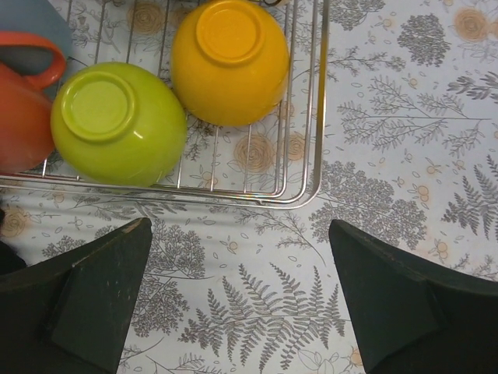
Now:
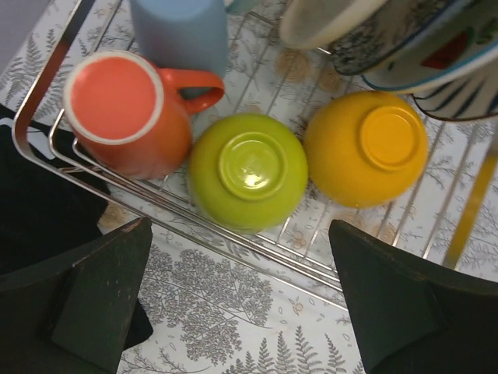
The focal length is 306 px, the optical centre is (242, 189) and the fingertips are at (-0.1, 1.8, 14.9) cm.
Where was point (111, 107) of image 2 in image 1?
out of view
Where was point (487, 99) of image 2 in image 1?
out of view
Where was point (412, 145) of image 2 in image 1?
[254, 27]
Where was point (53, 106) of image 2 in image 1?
out of view
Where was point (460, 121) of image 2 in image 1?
out of view
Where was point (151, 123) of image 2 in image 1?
out of view
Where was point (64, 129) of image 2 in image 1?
out of view
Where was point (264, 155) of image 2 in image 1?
[109, 93]
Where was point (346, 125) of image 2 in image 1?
[188, 42]
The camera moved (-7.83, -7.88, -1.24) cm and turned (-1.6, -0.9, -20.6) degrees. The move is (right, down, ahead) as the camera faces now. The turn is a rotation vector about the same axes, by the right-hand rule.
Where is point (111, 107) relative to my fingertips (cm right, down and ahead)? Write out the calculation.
In image 1: out of view, so can't triangulate
Estimated depth ~ 17.6 cm
Right of the camera = (x - centre x) * depth / focal length = (111 - 242) * 17.6 / 306 = -7.5 cm
Down from the camera = (y - centre y) * depth / focal length = (107 - 189) * 17.6 / 306 = -4.7 cm
Offset = (right, down, depth) - fingertips = (-7.5, -4.7, 17.6) - (-0.1, 1.8, 14.9) = (-7.4, -6.5, 2.7) cm
Between the fingers? no
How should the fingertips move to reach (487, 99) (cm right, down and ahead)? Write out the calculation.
In image 1: out of view, so can't triangulate
Estimated depth ~ 22.1 cm
Right of the camera ~ 17.9 cm
Down from the camera ~ -6.6 cm
Offset = (right, down, depth) - fingertips = (17.9, -6.6, 22.1) - (-0.1, 1.8, 14.9) = (18.0, -8.4, 7.2) cm
Between the fingers? no
